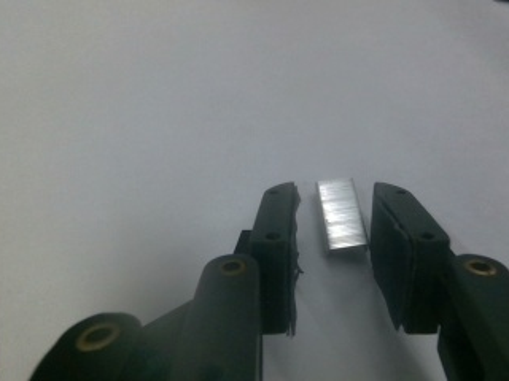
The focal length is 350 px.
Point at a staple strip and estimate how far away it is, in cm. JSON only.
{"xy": [341, 216], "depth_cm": 9.8}
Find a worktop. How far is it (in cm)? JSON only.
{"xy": [126, 119], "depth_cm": 14.0}
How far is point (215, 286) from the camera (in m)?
0.061
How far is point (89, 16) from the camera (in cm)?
17.6
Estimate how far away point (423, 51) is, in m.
0.156
